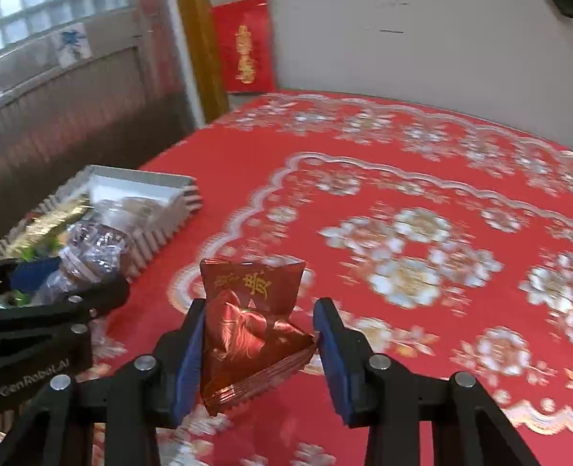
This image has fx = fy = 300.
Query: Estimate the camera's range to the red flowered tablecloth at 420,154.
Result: approx. 15 in
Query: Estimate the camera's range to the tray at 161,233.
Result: approx. 11 in
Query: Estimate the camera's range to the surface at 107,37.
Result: approx. 17 in
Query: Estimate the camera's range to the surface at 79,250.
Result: approx. 6 in
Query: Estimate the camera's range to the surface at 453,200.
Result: approx. 12 in
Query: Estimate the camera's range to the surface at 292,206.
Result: approx. 12 in
